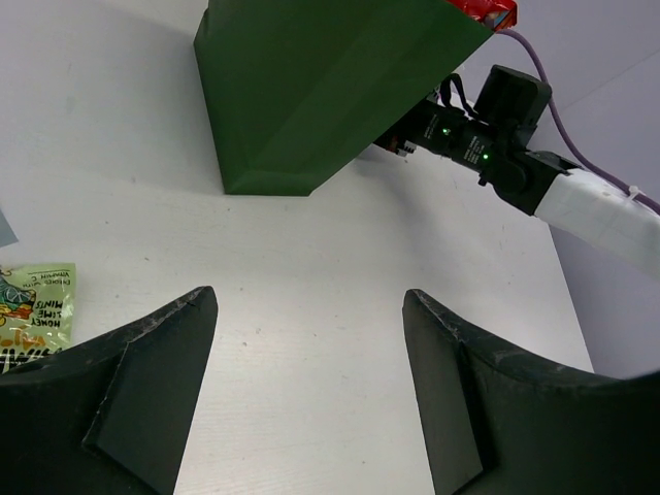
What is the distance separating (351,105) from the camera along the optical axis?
34.4 cm

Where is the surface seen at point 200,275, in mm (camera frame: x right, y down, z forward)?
(-118, 24, 394)

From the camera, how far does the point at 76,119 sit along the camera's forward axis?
1.256 ft

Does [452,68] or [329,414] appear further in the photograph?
[329,414]

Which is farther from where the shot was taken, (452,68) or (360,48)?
(452,68)

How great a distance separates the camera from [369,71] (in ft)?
1.013

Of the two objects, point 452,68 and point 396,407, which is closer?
point 452,68

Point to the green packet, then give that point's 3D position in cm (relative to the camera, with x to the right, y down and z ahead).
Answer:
(36, 308), at (-21.4, 4.3, 30.0)

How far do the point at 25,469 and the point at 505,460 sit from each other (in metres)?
0.076

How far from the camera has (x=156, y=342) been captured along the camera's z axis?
0.099 metres

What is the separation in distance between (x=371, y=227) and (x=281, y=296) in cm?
17.5

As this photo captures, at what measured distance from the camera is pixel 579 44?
2.498 ft

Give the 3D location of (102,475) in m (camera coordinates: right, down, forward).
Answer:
(-0.043, 0.043, 0.077)

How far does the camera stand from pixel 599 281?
77.5 centimetres

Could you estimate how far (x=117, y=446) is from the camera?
8.1 centimetres

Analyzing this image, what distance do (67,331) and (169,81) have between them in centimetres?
29.1

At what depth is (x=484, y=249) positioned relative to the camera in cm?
66.7
